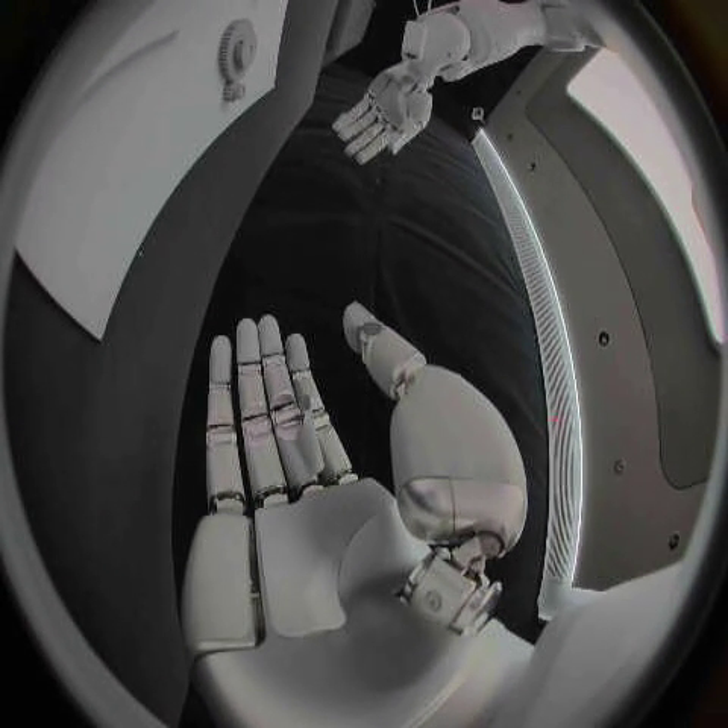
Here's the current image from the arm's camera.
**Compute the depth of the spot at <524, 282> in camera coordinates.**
1.15 metres

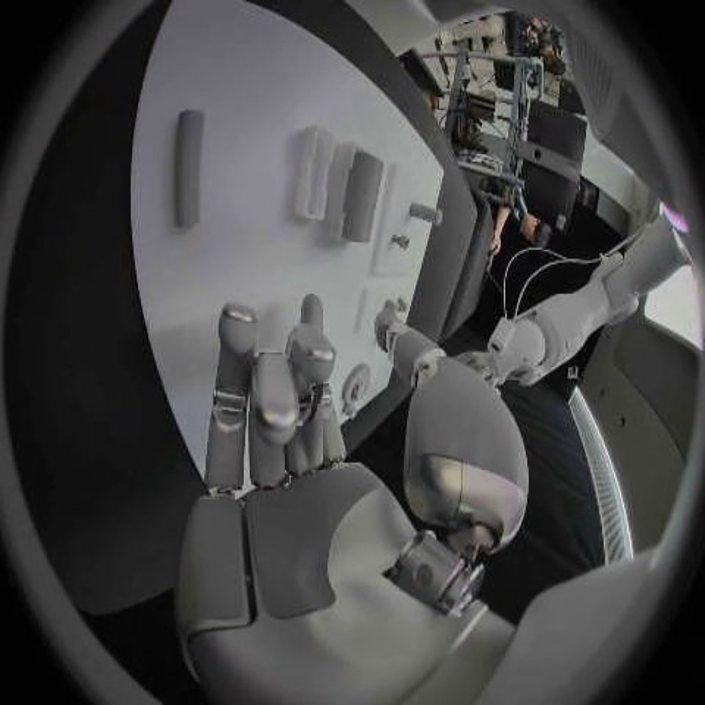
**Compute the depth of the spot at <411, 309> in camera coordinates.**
0.40 metres

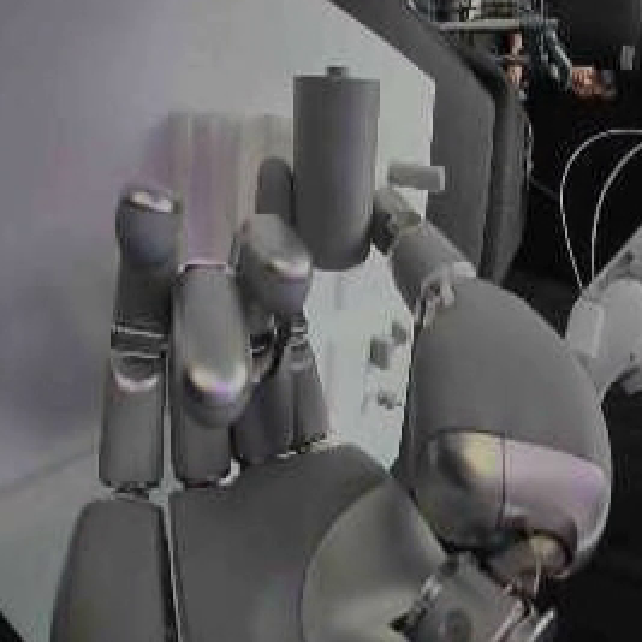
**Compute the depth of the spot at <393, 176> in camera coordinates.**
0.24 metres

